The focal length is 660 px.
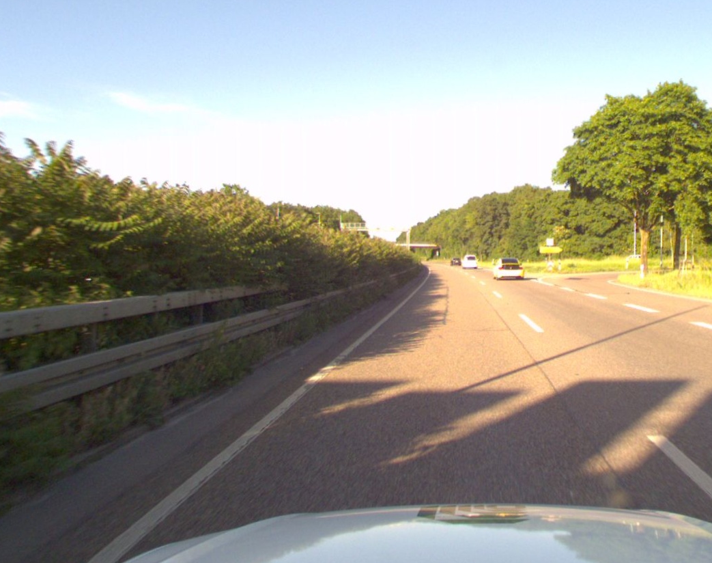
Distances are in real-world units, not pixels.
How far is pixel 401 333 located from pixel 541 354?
4.15 meters

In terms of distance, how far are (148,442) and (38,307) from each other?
4.73 ft

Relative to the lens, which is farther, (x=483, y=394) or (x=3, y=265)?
(x=483, y=394)

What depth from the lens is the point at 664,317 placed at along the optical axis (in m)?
15.6

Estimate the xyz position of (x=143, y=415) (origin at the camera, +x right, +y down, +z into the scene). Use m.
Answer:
(-1.89, 1.21, 6.61)

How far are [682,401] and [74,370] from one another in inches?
227

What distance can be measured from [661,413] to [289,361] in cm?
577

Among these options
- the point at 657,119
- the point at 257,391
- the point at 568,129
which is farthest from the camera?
the point at 568,129

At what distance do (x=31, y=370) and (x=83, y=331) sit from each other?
4.39 feet

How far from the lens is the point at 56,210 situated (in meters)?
7.42

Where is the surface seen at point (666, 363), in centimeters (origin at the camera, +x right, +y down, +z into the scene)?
(445, 116, 890)

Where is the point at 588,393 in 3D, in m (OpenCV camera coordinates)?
(2.69, 1.26, 7.28)

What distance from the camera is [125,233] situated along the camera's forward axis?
24.8 feet

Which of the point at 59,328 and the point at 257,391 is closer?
the point at 59,328

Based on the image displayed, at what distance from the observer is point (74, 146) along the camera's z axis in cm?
737

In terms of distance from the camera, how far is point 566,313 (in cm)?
1759

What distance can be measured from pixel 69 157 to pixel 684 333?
1076 centimetres

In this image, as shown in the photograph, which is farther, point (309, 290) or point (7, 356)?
point (309, 290)

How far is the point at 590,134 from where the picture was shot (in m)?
41.4

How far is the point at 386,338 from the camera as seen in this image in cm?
1305

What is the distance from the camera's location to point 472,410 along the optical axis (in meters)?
6.73

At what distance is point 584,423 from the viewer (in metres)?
5.91

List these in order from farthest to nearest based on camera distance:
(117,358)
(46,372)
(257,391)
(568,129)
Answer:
(568,129) → (257,391) → (117,358) → (46,372)
